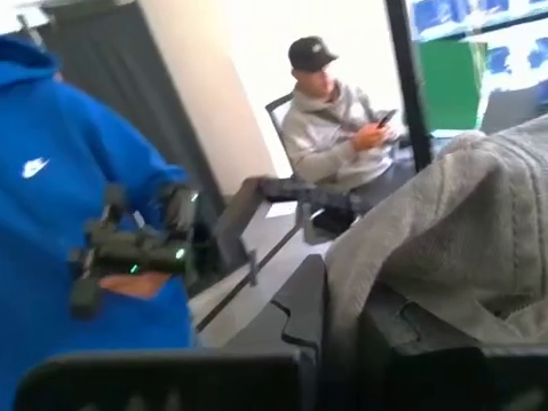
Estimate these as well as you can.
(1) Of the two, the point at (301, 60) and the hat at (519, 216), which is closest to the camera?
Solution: The hat at (519, 216), by the look of it.
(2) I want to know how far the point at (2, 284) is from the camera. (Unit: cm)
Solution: Somewhere near 58 cm.
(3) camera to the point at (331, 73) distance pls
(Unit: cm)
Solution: That's 169 cm.
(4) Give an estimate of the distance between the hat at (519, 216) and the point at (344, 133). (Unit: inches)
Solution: approx 66 in
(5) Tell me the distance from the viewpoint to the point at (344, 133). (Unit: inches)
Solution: Its depth is about 68 in.
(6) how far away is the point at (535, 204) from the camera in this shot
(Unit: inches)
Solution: It's roughly 4 in from the lens.
